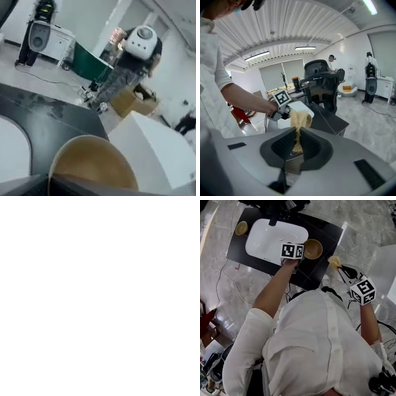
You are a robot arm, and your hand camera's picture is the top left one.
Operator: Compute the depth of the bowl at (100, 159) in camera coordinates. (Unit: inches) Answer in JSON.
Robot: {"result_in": 6.0}
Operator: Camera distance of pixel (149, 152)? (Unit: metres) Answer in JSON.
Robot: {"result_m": 0.890}
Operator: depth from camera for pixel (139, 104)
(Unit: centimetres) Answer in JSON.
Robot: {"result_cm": 239.7}
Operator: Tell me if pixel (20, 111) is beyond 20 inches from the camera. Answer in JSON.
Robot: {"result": false}
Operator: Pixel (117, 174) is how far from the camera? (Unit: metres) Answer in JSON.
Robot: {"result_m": 0.152}
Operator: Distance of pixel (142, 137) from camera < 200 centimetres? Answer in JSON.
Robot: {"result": true}
